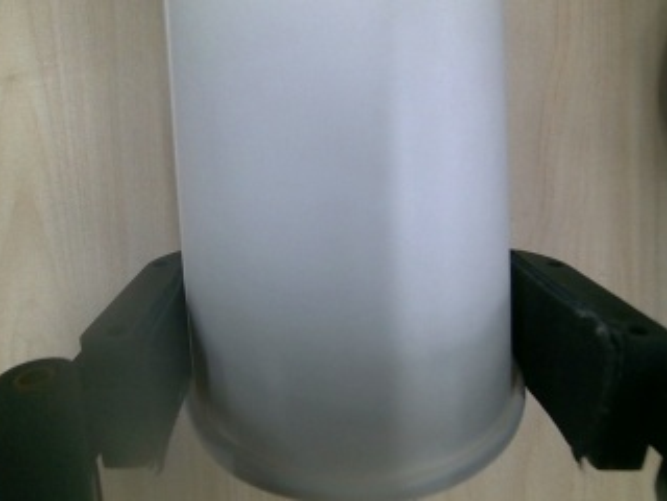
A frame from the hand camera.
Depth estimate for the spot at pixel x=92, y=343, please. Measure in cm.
Around 6.3 cm.

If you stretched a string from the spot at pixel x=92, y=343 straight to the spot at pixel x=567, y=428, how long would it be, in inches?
Around 3.0 in.

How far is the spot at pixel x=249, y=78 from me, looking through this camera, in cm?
Around 6.2 cm.

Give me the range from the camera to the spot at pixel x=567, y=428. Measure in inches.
Around 3.0 in.

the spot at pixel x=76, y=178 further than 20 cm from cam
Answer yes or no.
No.

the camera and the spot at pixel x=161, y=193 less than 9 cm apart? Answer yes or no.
No.

